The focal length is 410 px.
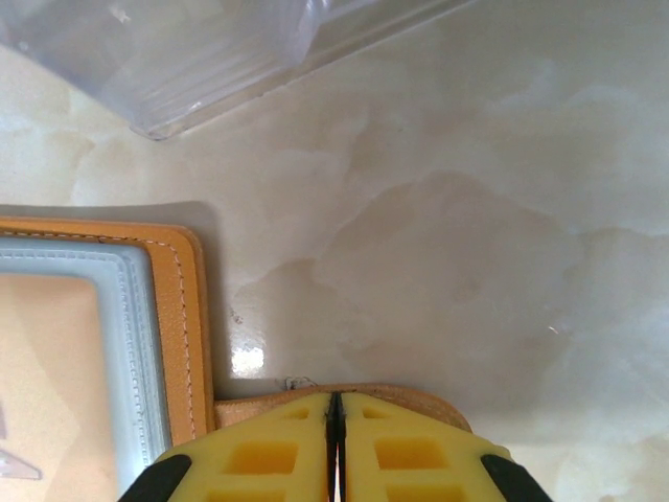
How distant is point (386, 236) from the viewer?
80 mm

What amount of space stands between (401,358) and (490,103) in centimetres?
5.3

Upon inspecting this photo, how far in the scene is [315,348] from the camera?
3.51 inches

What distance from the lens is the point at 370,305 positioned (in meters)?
0.09

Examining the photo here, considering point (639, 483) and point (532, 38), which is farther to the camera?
point (639, 483)

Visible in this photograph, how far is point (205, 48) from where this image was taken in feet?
0.24

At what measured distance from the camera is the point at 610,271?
0.08 meters

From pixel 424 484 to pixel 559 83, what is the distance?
68mm

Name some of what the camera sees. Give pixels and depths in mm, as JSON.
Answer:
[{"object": "marble-pattern desk", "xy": [471, 208], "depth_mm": 77}]

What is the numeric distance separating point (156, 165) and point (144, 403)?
52 mm

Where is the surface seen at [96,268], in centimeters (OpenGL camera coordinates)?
(-4.8, -0.3, -8.2)

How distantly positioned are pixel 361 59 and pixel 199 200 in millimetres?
40

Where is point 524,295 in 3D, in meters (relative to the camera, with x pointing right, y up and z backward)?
(0.038, -0.008, -0.081)

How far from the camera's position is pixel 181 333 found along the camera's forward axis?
3.37 inches

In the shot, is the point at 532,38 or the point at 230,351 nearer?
the point at 532,38

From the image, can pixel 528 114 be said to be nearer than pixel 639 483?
Yes

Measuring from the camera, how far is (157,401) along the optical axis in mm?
90

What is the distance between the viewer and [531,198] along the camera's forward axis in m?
0.07
